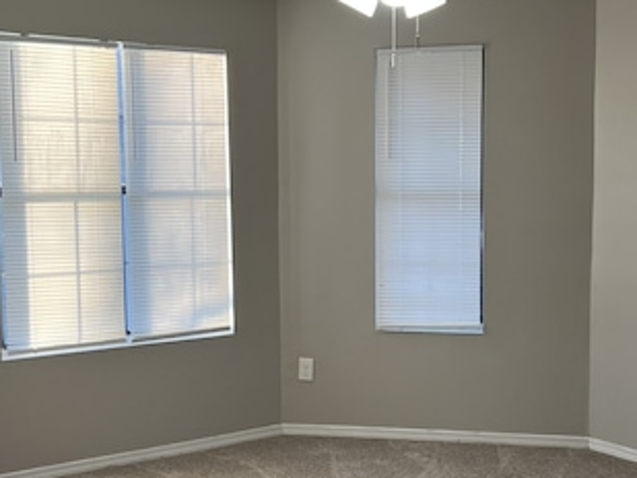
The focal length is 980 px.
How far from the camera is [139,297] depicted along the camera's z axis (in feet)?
15.6

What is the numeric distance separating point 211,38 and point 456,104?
1.27 m

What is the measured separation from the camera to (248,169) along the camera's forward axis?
503cm

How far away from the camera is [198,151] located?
4887mm

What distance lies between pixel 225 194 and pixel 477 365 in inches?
61.3

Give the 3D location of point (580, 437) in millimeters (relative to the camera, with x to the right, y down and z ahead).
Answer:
(1328, 1008, 4902)

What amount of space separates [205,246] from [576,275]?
6.14 feet

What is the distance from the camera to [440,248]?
16.3 feet

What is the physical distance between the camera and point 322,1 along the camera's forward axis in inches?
198

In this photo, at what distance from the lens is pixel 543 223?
487 cm

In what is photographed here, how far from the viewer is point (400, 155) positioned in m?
4.99

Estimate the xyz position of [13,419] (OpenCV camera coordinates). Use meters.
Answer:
(-1.40, 0.83, 4.49)

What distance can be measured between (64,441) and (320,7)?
2497 mm

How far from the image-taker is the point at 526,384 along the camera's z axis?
4941 millimetres

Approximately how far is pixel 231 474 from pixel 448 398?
1213mm

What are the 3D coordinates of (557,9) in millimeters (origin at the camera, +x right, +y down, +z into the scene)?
(1172, -1125, 4779)

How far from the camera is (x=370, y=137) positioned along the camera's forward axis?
5022 millimetres

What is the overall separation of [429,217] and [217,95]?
48.6 inches
